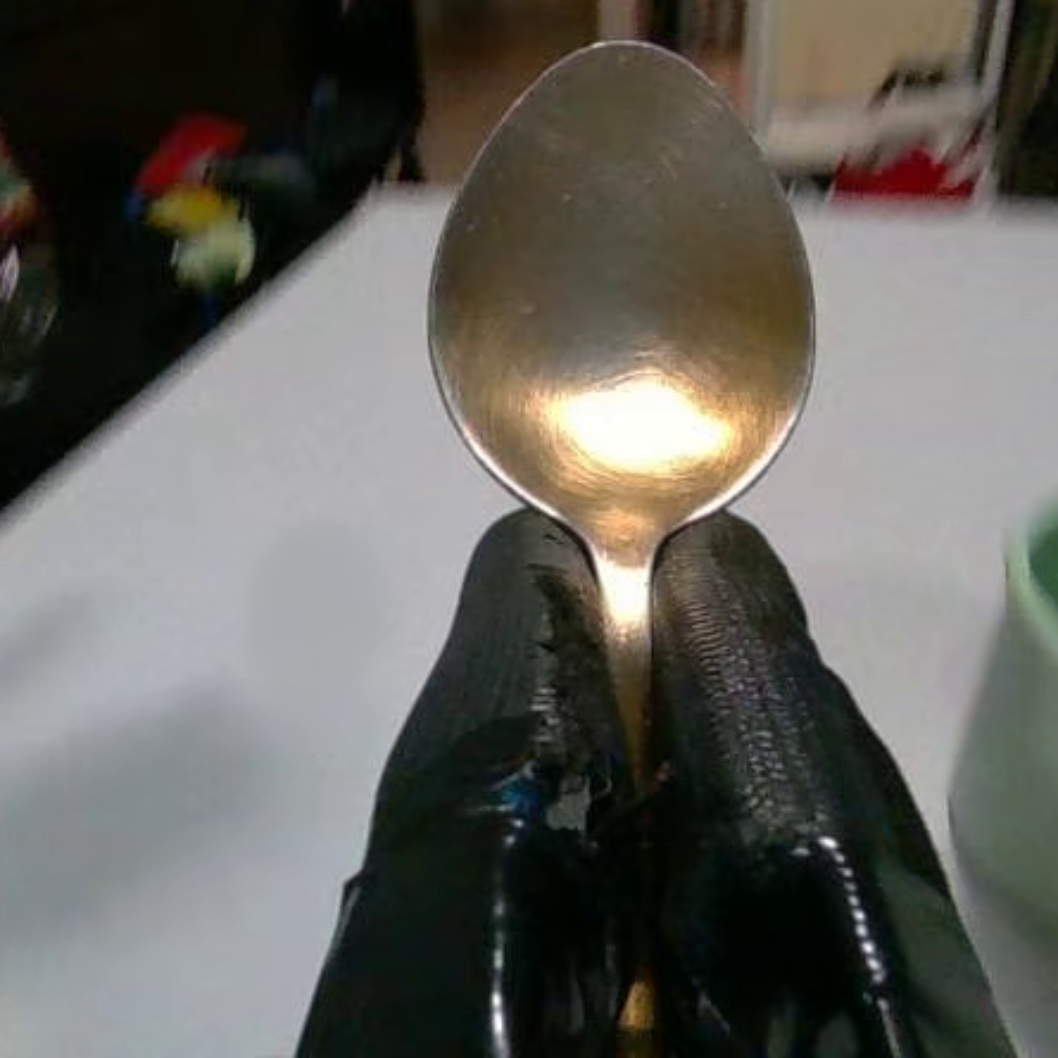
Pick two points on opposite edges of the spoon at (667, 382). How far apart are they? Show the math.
True size ≈ 4.2 cm
Opposite edges: (492, 474), (815, 306)
Size in the image = √((815 − 492)² + (474 − 306)²) = 364 px
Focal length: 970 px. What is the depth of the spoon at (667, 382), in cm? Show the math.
Depth = focal length × true size / size in the image = 970 × 4.2 / 364 = 11.2 cm
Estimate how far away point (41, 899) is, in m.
0.24
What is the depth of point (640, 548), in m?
0.10
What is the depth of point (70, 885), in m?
0.24
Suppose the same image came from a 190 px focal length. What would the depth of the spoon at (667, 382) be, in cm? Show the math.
Depth = focal length × true size / size in the image = 190 × 4.2 / 364 = 2.2 cm
